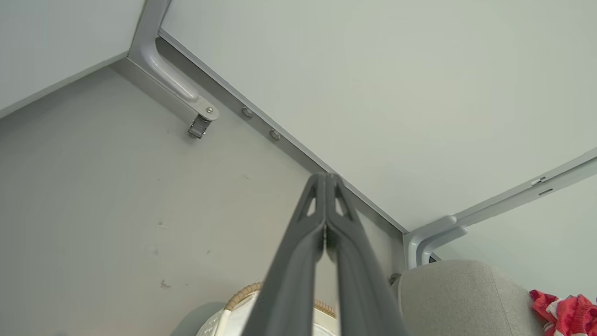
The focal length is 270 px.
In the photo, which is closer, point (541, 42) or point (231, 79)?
point (541, 42)

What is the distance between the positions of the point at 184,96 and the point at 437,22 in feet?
1.668

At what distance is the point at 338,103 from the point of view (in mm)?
631

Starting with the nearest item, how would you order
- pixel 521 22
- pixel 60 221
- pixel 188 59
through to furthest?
1. pixel 60 221
2. pixel 521 22
3. pixel 188 59

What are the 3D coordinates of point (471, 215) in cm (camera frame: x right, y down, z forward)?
(51.6, 14.2, 76.7)

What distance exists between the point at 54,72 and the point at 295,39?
1.316 feet

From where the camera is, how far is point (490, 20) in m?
0.455

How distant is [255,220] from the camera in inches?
23.73

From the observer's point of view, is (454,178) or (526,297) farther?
(454,178)

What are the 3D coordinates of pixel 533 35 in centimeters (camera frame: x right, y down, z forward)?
(43.3, -24.6, 45.3)

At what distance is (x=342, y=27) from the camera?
1.714 feet

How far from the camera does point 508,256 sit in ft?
2.732

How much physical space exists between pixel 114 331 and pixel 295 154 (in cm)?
57.1

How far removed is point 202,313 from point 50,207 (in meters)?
0.276

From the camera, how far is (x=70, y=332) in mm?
343

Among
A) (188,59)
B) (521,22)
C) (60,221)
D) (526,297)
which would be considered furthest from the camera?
(188,59)

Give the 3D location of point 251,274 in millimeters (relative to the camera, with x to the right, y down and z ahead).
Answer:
(-92, 209, 535)

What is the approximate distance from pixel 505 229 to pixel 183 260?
2.883 feet

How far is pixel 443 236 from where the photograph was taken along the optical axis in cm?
82.2

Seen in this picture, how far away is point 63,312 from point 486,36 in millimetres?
797

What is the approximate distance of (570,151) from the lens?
574 millimetres

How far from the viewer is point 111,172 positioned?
46.8 cm

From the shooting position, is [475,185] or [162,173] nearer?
[162,173]
